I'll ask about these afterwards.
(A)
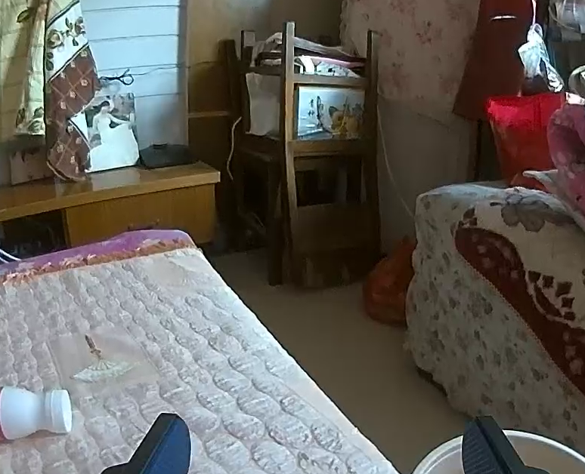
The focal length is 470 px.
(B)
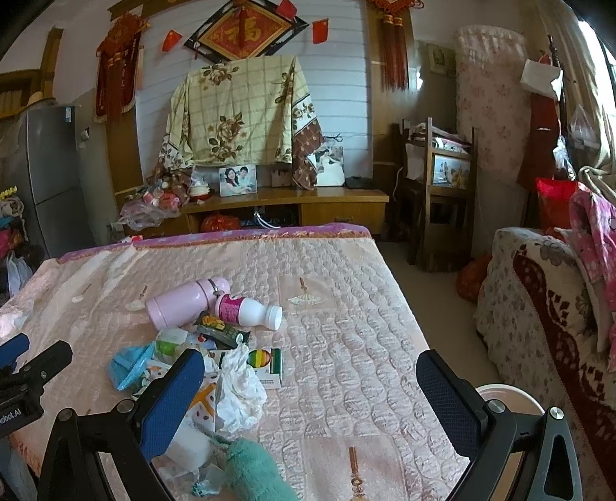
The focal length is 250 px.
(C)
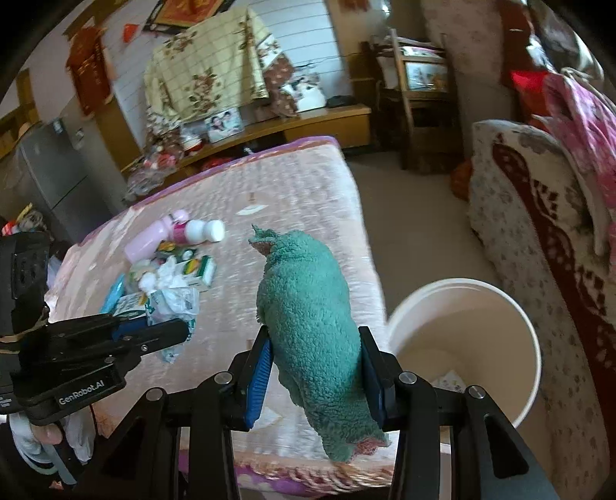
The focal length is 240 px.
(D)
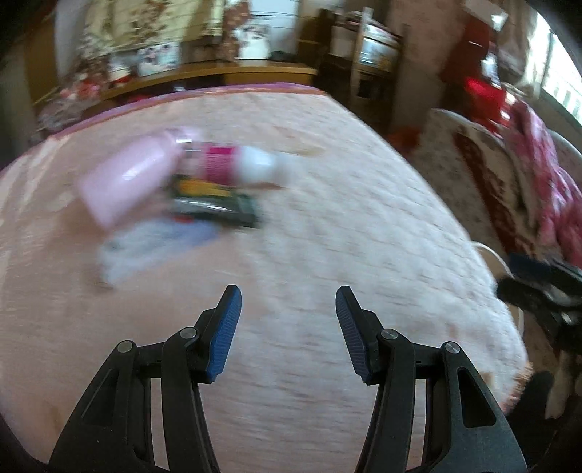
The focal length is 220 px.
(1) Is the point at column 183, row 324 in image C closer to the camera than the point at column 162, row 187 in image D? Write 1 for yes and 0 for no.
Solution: 1
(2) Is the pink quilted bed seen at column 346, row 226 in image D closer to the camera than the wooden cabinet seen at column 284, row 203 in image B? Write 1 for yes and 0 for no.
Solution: 1
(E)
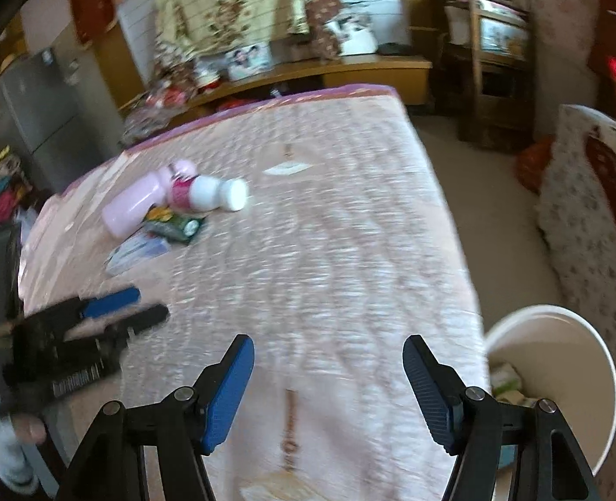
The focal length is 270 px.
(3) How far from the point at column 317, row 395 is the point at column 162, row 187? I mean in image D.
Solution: 0.26 m.
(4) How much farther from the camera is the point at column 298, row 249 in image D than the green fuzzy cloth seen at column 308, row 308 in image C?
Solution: 0.10 m.
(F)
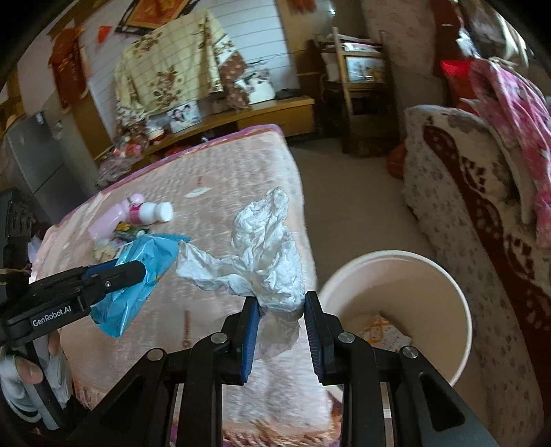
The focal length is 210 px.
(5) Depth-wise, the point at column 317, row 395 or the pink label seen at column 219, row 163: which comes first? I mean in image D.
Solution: The point at column 317, row 395.
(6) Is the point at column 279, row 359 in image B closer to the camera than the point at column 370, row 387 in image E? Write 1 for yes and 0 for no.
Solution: 0
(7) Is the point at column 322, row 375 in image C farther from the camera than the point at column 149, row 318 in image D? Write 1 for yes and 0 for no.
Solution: 0
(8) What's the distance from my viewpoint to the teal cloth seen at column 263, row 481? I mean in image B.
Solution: 0.14 m.
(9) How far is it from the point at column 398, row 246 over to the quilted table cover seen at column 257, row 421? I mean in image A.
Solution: 1.21 m.
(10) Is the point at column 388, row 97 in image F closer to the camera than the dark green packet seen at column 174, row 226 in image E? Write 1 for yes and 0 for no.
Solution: 0
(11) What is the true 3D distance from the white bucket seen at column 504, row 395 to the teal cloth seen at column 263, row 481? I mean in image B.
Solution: 0.45 m.
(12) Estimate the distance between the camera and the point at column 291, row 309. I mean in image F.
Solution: 0.11 m.
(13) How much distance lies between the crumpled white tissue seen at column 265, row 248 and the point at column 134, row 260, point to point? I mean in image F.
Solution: 0.11 m.
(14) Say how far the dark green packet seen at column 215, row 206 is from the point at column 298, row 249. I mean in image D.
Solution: 0.08 m.
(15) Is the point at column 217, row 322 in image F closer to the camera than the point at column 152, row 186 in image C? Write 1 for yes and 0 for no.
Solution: 1
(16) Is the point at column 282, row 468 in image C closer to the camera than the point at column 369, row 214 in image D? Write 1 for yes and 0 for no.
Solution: 1
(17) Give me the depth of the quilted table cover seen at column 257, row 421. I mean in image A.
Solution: 0.39 m.
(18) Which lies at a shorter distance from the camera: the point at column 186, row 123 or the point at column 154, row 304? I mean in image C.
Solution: The point at column 154, row 304.
